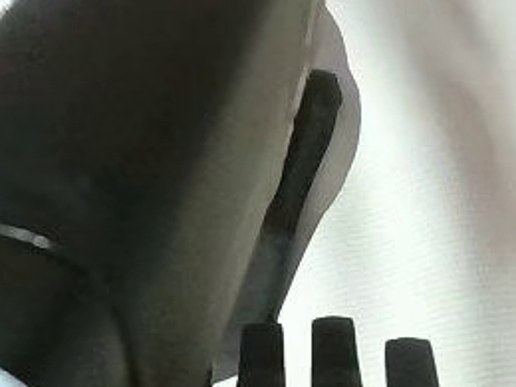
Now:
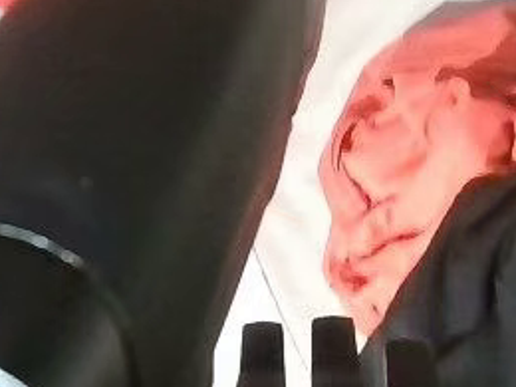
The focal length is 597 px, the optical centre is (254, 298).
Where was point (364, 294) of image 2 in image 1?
hidden
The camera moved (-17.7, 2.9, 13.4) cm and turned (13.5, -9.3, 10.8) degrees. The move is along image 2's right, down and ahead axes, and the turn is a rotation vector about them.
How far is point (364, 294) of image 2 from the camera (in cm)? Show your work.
In image 1: hidden, so can't triangulate
Depth: about 47.7 cm
